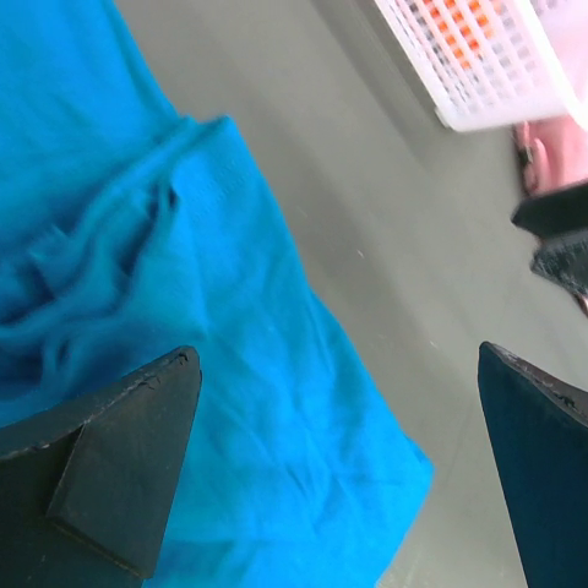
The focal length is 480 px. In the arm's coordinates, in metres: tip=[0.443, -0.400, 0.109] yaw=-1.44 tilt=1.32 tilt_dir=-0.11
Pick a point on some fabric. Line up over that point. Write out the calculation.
Fabric: at (110, 232)
Spot straight below the gripper: (235, 382)
Error right in the image ≈ -0.063 m
Error up in the image ≈ 0.036 m
Image right, in the arm's axes = (cos(yaw), sin(yaw)) = (cos(-1.44), sin(-1.44)) = (0.130, -0.991)
Image up, in the arm's axes = (-sin(yaw), cos(yaw)) = (0.991, 0.130)
Move = error right * image right + error up * image up = -0.063 * (0.130, -0.991) + 0.036 * (0.991, 0.130) = (0.027, 0.067) m
Goal = tip + move = (0.443, -0.400) + (0.027, 0.067) = (0.470, -0.333) m
Length of the move = sqrt(0.027^2 + 0.067^2) = 0.072 m
Already lined up (within 0.02 m)? 0.072 >= 0.02, so no
